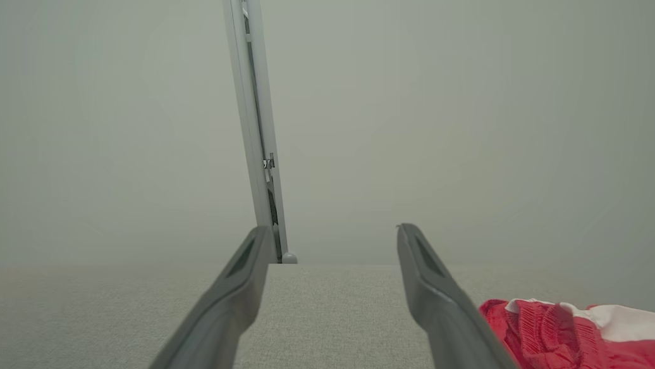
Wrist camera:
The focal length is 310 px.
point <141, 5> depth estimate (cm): 67.1
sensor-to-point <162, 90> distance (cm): 71.3
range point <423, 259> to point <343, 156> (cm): 61.3
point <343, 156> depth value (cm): 69.6
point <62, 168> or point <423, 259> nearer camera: point <423, 259>
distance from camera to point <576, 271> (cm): 66.0
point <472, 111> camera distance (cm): 62.5
